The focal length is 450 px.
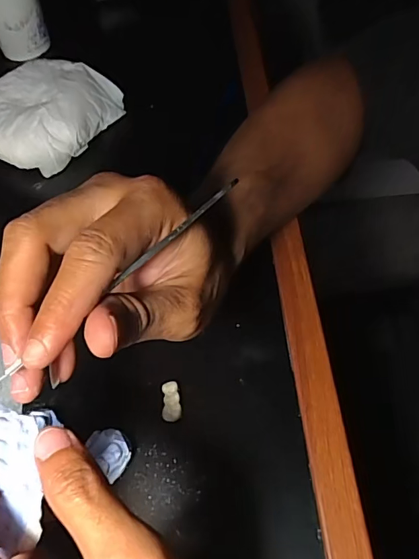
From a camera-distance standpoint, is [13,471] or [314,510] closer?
[13,471]

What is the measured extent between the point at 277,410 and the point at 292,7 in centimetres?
105.8

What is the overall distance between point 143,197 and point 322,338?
0.579ft

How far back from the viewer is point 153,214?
185mm

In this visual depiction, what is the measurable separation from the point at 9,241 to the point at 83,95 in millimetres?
288

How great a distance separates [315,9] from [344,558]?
116.4cm

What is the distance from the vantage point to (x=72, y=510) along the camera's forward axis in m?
0.152

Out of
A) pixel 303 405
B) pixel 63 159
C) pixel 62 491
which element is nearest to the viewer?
pixel 62 491

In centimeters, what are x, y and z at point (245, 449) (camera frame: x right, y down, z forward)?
(2.2, 10.6, 28.2)

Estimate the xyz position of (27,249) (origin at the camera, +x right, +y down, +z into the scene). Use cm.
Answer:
(-7.1, -1.2, 17.2)

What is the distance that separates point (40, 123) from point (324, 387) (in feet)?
1.031

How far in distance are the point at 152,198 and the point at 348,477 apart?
0.649 feet

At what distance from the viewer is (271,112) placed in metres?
0.330

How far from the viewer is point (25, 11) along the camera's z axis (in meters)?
0.466

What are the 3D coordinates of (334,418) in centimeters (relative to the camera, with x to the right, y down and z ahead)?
(7.6, 8.6, 28.5)

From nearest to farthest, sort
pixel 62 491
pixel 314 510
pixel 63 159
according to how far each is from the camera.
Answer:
pixel 62 491, pixel 314 510, pixel 63 159

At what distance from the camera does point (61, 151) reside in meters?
0.400

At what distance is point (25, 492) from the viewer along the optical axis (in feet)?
0.564

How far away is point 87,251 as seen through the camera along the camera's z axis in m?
0.163

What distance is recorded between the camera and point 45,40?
19.86 inches

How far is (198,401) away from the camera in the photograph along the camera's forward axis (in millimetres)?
292

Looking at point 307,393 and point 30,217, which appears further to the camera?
point 307,393

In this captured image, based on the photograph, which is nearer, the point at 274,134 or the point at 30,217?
the point at 30,217
